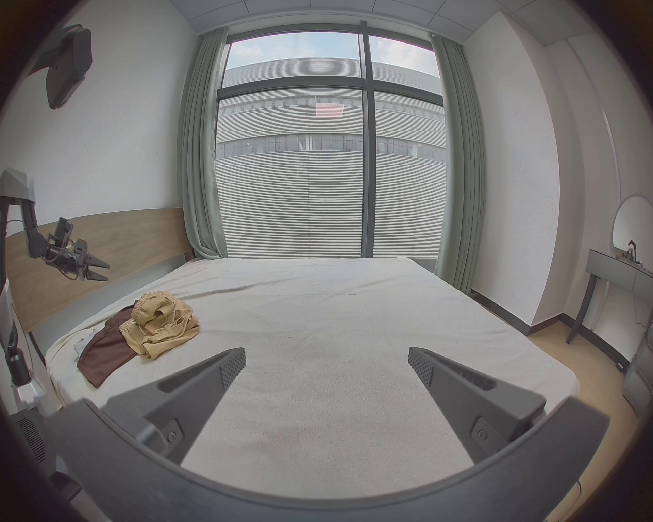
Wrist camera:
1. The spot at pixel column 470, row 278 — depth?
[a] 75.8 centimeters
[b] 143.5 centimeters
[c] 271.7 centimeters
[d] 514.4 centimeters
[b]
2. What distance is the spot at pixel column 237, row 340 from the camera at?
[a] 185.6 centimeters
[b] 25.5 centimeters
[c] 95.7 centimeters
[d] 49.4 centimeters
[d]
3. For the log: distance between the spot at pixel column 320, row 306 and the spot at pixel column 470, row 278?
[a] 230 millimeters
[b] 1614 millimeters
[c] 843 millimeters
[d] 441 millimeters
[b]
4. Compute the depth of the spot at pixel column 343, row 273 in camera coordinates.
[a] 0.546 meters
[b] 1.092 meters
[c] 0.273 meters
[b]
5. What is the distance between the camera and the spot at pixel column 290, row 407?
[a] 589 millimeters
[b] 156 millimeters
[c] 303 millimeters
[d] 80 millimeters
[c]
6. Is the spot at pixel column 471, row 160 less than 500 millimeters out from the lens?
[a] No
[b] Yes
[a]
